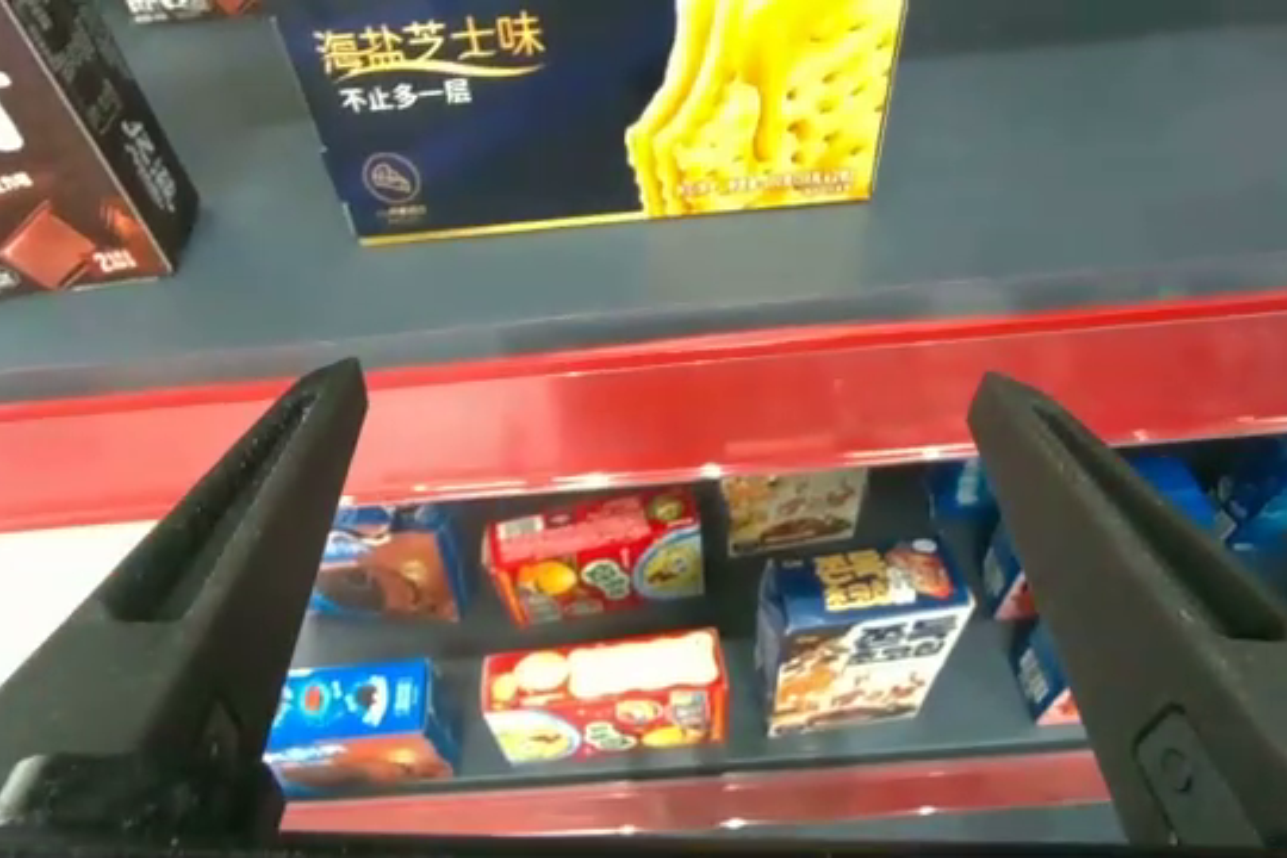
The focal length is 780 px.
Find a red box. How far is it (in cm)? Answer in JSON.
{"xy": [587, 701], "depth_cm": 46.0}
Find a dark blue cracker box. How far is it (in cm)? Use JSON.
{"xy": [363, 735], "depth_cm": 46.2}
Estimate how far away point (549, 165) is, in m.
0.236
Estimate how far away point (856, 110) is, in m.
0.224
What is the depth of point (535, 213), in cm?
24.9
